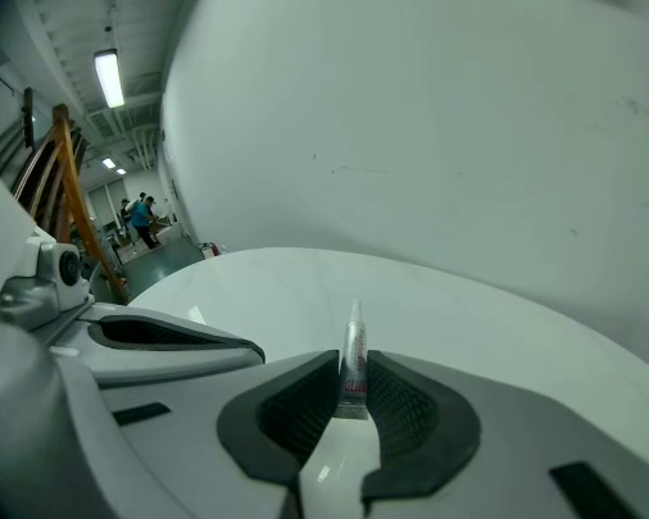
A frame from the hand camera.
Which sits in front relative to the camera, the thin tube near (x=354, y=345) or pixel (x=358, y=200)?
The nearer one is the thin tube near (x=354, y=345).

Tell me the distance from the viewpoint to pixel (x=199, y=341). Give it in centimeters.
I'd estimate 10 cm.

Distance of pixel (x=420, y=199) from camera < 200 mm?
nope

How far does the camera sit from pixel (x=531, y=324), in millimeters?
It's about 173 mm away.

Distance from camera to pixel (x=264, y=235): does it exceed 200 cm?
nope

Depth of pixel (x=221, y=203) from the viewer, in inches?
Approximately 44 in.

